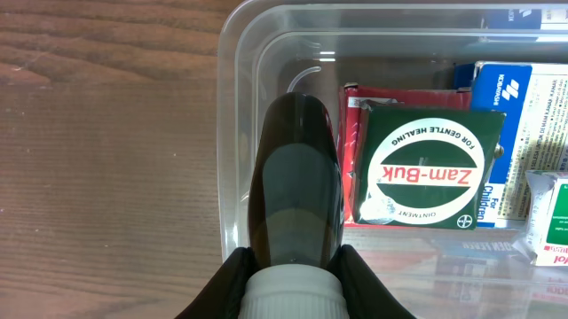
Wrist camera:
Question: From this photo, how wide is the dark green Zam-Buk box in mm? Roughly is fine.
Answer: 63 millimetres

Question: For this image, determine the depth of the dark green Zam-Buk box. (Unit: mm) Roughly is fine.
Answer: 134 millimetres

